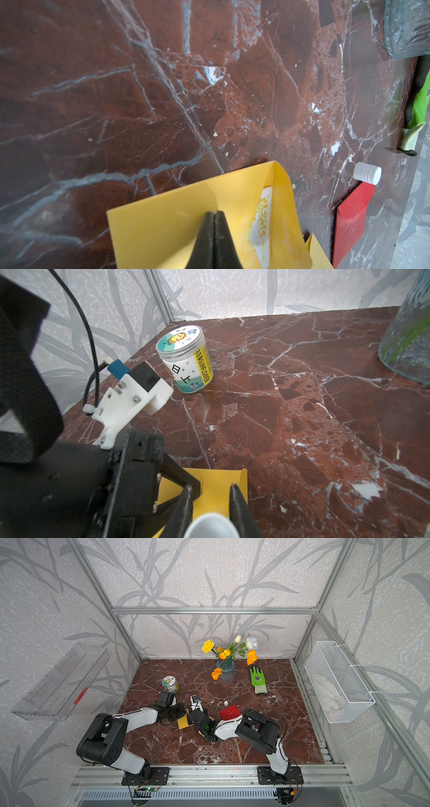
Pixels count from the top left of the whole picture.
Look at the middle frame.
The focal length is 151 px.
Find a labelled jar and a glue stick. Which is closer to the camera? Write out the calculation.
Labelled jar: at (186, 359), depth ≈ 24.2 cm
Glue stick: at (210, 525), depth ≈ 6.5 cm
Depths: 6.5 < 24.2
Answer: glue stick
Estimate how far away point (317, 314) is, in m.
0.350
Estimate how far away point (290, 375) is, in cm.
25.3
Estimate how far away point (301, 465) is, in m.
0.166
